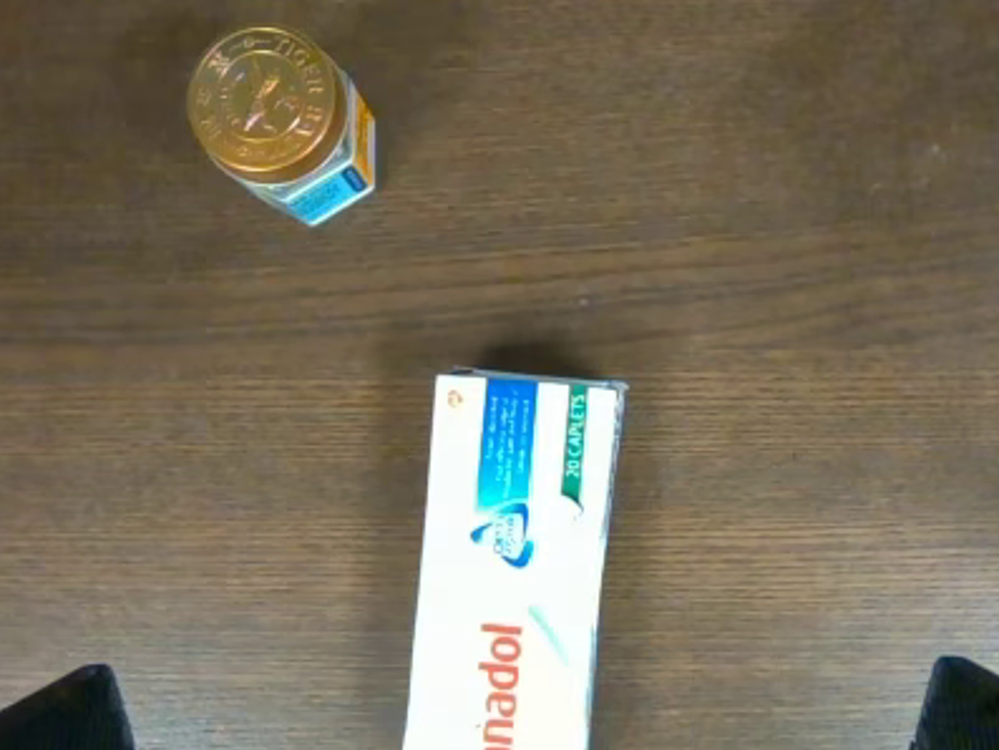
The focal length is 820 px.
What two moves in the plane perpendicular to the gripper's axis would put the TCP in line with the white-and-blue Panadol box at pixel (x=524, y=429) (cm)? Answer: left: 0.1 centimetres, then down: 2.8 centimetres
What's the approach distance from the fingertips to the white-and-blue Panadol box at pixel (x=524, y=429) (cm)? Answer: 12.8 centimetres
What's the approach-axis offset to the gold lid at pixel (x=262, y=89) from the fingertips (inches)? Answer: 6.0 inches
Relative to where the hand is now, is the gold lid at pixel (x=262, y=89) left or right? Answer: left
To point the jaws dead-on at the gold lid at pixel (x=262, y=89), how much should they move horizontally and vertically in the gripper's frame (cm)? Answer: left: 6.8 centimetres, then up: 5.6 centimetres
